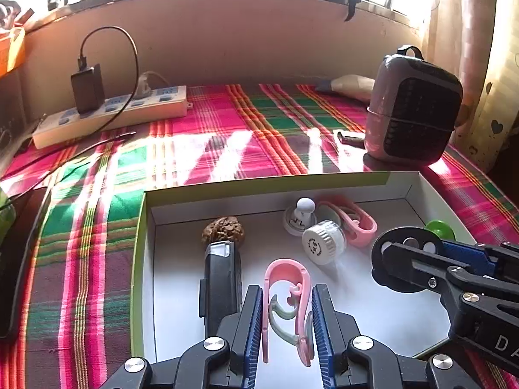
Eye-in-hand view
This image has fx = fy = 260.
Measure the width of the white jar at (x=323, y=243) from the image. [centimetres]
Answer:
Around 3.0 cm across.
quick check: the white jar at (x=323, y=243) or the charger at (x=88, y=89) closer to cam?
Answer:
I'd say the white jar.
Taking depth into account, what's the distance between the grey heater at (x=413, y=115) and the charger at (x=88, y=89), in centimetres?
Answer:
About 42.4 cm.
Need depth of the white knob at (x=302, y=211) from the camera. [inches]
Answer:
Roughly 7.1 in from the viewpoint.
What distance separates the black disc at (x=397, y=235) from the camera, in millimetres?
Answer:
It's 152 mm away.
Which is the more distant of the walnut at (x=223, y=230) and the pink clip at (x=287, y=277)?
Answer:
The walnut, by depth.
